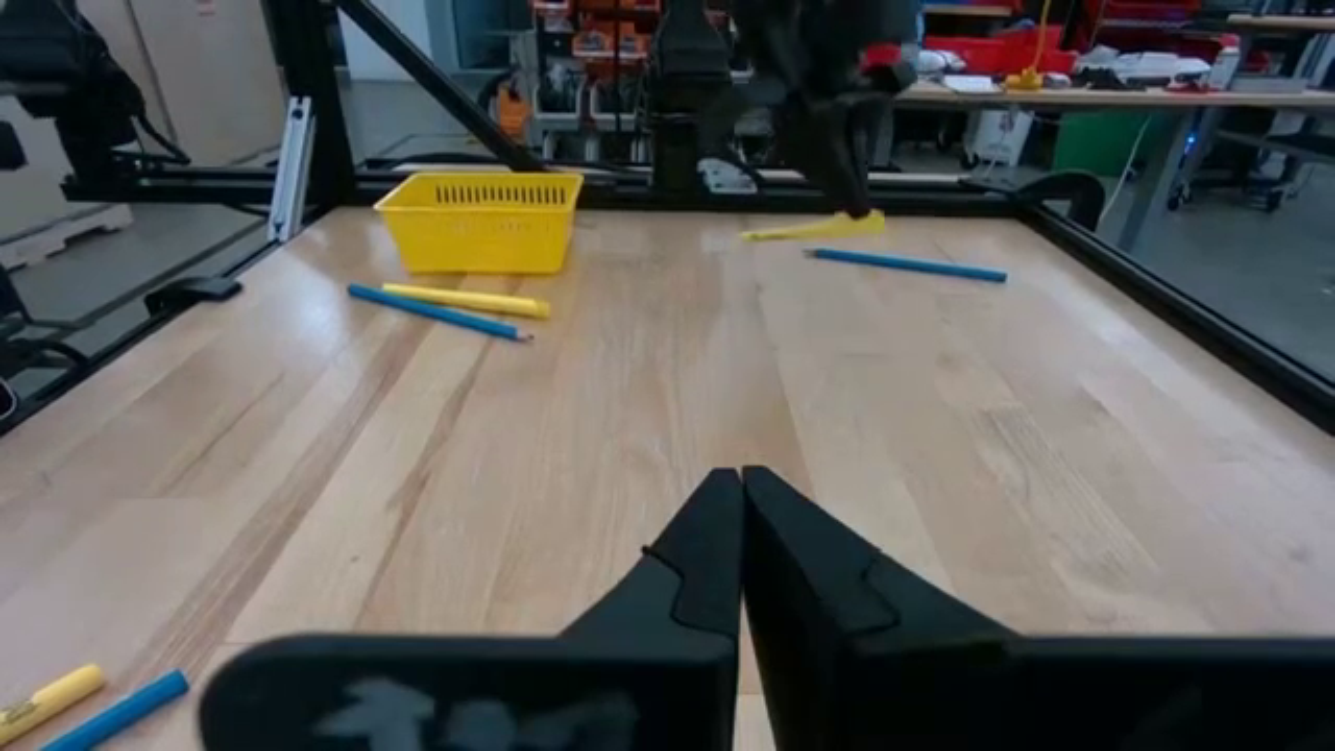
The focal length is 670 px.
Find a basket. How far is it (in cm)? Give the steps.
Position in the image: (480, 222)
Opposite edges: (386, 223), (570, 223)
Apparent size = 570 - 386 = 184 px
Physical size ~ 14.1 cm
Depth = focal length * physical size / apparent size = 670 * 14.1 / 184 = 51.3 cm
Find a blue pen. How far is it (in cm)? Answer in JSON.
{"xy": [891, 261], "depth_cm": 58.2}
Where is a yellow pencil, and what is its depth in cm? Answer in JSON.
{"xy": [53, 699], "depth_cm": 21.7}
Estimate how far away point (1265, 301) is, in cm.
268.8
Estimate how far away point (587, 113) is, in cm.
222.7
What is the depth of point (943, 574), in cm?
27.8
